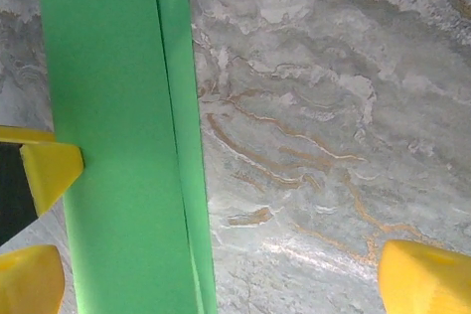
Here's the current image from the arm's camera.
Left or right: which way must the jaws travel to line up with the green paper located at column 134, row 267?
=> Left
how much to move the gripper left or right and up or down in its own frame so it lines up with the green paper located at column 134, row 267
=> 1.8 inches left, 3.7 inches down
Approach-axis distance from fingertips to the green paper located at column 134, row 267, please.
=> About 3.4 inches
